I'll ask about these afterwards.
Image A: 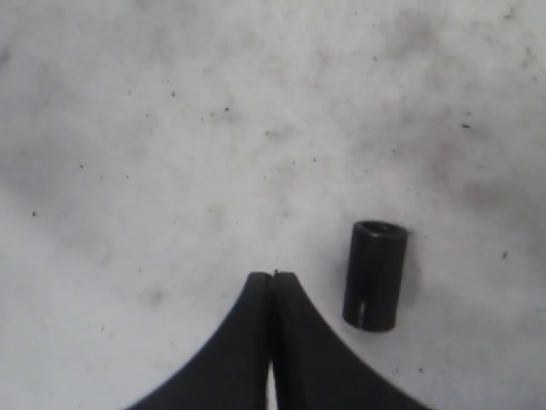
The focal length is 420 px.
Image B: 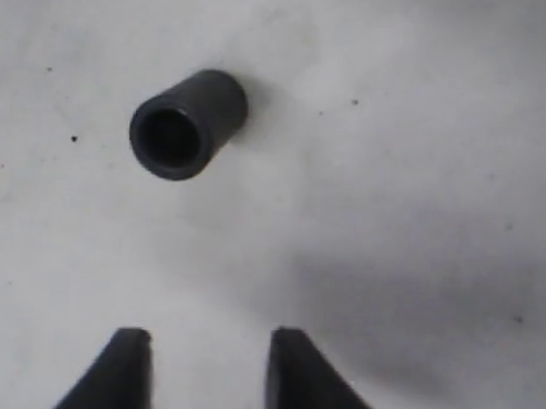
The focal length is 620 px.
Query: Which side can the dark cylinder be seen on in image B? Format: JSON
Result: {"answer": "left"}
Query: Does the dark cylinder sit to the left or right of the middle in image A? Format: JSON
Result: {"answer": "right"}
